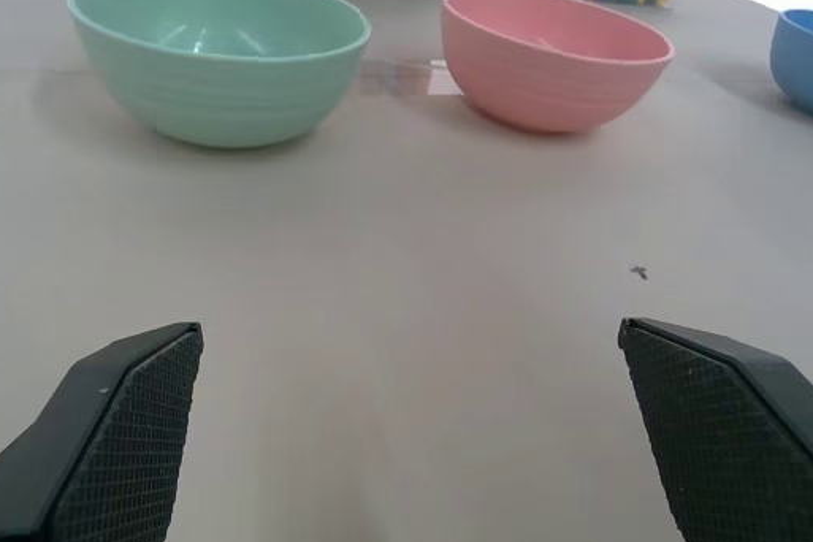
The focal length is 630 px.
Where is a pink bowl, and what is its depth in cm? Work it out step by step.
Position in the image: (547, 62)
Edges: (442, 37), (648, 88)
Span in pixels = sqrt((648 - 442)**2 + (88 - 37)**2) = 212 px
True span ~ 11.7 cm
Distance from the camera = focal length * true span / span in pixels = 630 * 11.7 / 212 = 34.8 cm
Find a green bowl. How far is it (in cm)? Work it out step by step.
Position in the image: (217, 87)
Edges: (82, 44), (355, 71)
Span in pixels = sqrt((355 - 82)**2 + (71 - 44)**2) = 274 px
True span ~ 11.8 cm
Distance from the camera = focal length * true span / span in pixels = 630 * 11.8 / 274 = 27.1 cm
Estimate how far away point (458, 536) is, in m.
0.158
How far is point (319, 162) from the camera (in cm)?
30.5
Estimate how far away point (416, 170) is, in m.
0.313
